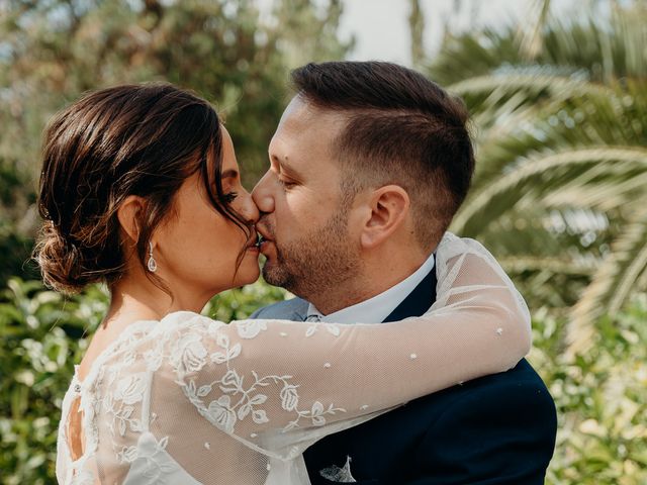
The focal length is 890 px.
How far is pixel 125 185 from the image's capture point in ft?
7.73

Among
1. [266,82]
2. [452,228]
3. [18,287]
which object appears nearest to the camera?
[18,287]

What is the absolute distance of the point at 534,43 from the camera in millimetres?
7352

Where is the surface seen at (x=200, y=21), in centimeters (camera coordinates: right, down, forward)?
(-298, -536, 2153)

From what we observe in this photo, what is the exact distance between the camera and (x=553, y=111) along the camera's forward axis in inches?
334

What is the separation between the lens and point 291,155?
102 inches

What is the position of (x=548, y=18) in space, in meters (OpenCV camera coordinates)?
(2.17, -2.16, 8.56)

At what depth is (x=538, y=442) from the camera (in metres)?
2.19

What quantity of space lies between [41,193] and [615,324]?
16.0ft

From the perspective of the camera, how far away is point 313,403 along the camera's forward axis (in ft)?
6.73

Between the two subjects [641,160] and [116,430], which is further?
[641,160]

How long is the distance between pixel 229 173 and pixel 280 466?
87 cm

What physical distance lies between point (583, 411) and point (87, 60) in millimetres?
18179

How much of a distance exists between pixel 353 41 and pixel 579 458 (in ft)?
66.7

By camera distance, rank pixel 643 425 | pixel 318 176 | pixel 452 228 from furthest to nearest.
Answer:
pixel 452 228 → pixel 643 425 → pixel 318 176

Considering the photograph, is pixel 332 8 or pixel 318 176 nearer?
pixel 318 176

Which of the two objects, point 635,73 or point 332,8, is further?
point 332,8

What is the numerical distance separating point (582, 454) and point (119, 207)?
88.2 inches

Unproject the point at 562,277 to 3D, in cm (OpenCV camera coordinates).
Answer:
(268, 39, 995)

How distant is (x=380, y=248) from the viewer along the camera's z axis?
8.43ft

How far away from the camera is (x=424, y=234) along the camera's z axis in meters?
2.61

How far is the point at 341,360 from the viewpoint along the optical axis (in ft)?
6.76

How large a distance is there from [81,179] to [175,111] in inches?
12.5
